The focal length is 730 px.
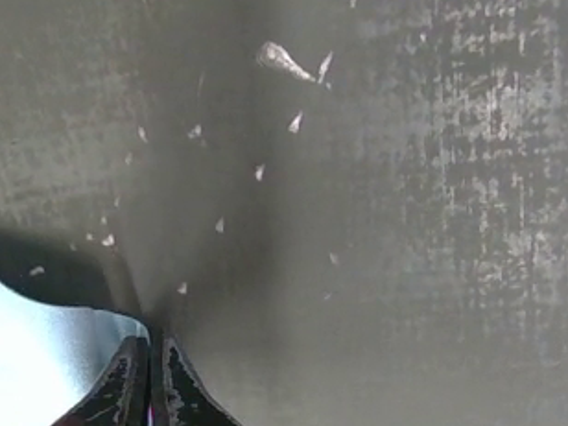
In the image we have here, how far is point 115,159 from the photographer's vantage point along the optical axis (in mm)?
136

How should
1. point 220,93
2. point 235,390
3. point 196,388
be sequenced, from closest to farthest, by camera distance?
point 196,388 → point 220,93 → point 235,390

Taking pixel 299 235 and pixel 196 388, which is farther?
pixel 299 235

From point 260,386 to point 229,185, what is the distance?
46mm

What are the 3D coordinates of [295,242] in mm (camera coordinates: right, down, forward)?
(2, 6, 142)

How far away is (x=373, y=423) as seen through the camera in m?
0.157

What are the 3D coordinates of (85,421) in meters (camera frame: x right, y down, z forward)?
(-0.027, 0.028, 0.094)

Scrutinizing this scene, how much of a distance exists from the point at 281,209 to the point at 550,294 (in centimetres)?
5.3

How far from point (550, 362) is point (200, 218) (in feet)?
0.245

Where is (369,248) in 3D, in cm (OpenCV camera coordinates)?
(1.6, 0.7, 14.2)

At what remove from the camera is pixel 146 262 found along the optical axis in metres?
0.144

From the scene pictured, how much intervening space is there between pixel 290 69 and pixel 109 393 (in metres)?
0.064

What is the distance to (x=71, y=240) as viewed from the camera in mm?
142

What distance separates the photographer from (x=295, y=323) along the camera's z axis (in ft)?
0.486

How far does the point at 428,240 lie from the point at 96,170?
64mm

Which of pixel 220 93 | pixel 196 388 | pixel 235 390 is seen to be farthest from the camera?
pixel 235 390

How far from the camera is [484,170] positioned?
0.136 metres

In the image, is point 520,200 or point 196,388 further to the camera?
point 520,200

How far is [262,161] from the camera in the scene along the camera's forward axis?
0.445 ft

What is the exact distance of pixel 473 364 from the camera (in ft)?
0.495

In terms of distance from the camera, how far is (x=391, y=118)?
13.3 centimetres

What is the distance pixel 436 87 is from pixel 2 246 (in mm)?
89

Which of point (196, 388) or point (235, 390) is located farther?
point (235, 390)
